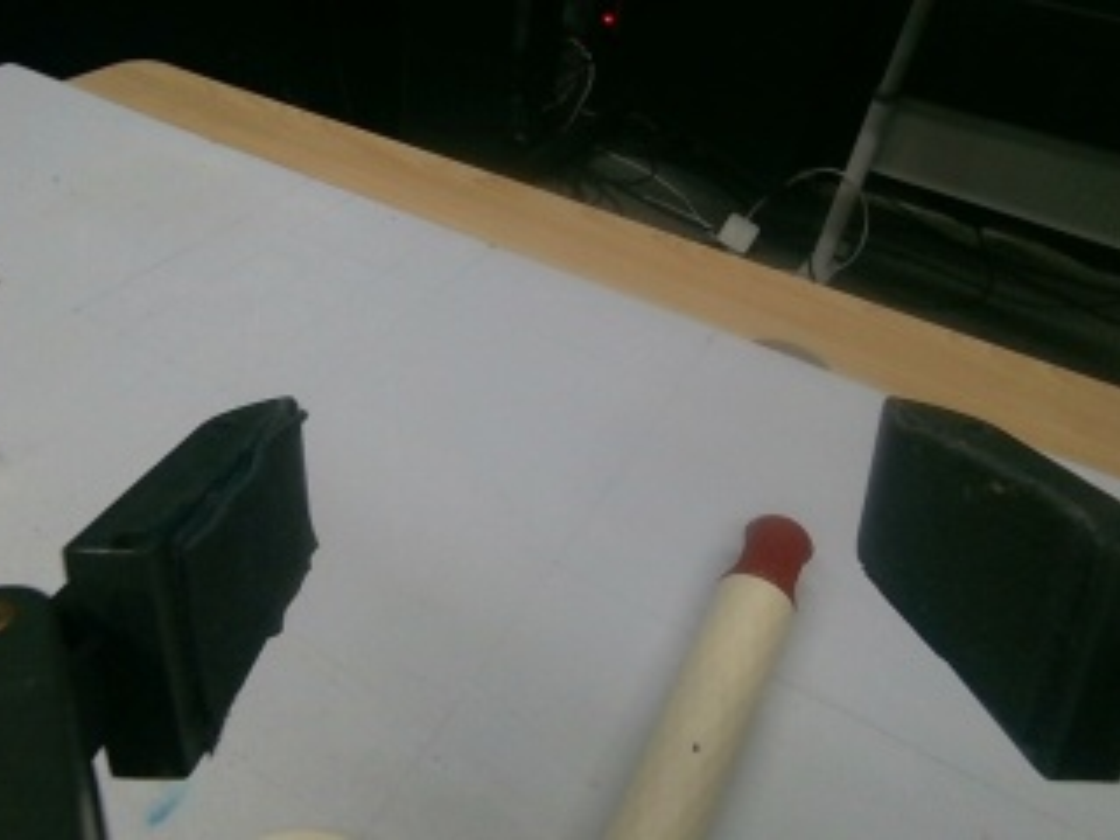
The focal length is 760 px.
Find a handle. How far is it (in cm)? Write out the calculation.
Pixel: (712, 691)
Edge pixels: (679, 669), (756, 704)
Span in the image = √((756 - 679)² + (704 - 669)²) = 85 px
Real span ≈ 2.1 cm
Distance = focal length · real span / span in the image = 760 · 2.1 / 85 = 18.8 cm
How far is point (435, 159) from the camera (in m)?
0.486
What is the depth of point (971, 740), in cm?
21.2
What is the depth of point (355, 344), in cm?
32.2
